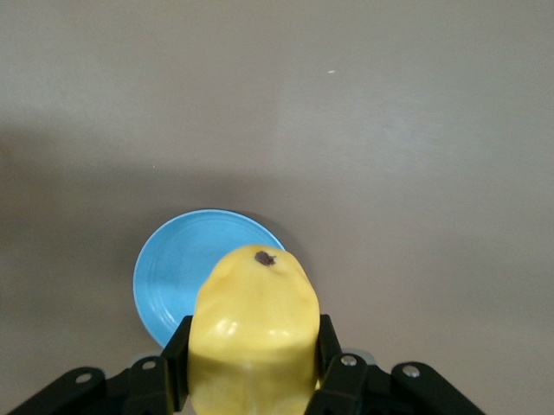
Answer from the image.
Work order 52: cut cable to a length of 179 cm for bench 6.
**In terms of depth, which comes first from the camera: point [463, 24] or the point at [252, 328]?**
The point at [252, 328].

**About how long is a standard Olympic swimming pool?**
A standard Olympic swimming pool is 50 metres long.

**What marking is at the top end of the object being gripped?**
A small dark brown spot

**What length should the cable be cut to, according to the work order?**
The cable should be cut to 179 cm.

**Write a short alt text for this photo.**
A black gripper holds a shiny yellow object in front of a round blue dish on a plain grey surface.

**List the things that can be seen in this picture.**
A yellow fruit-like object, a round blue dish, a black gripper and a greyish surface are in view.

